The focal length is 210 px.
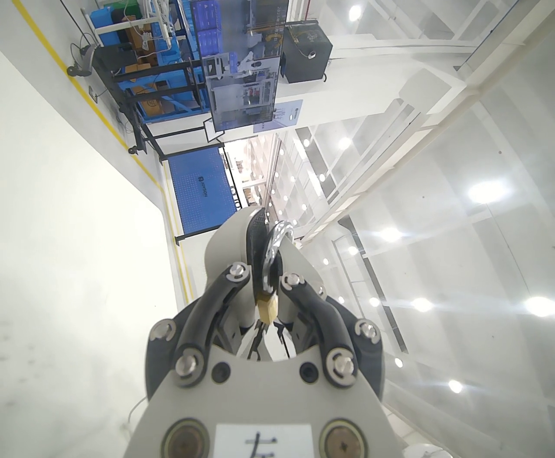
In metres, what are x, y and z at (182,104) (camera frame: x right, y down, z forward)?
(-1.112, -1.590, 2.588)

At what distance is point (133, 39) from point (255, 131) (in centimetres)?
199.6

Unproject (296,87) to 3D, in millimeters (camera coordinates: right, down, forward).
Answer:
(414, -2181, 3137)

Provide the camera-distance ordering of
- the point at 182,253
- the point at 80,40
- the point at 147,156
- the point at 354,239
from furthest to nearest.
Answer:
the point at 354,239 → the point at 182,253 → the point at 147,156 → the point at 80,40

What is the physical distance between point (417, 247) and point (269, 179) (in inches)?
173.03

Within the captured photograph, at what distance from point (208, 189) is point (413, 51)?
4391 mm

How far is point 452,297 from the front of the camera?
418.8 centimetres

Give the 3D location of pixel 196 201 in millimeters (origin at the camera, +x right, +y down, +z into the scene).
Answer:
(-1200, -458, 3380)

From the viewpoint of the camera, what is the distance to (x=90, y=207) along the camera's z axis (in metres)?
0.34

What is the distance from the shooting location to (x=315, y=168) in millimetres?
5971

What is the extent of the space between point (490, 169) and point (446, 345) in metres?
3.83

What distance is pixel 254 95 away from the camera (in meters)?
2.36

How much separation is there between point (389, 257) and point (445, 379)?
3.06 metres

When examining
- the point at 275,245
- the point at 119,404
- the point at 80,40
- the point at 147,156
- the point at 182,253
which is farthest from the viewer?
the point at 182,253

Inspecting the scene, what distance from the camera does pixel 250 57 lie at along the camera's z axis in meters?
1.95

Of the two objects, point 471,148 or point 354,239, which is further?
point 354,239

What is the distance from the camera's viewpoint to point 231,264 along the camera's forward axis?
94 mm

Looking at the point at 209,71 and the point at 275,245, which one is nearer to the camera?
the point at 275,245

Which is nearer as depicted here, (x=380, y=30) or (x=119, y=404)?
(x=119, y=404)

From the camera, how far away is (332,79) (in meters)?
3.23

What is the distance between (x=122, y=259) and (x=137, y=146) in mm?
2420

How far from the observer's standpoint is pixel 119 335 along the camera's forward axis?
335 mm

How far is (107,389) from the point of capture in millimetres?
274
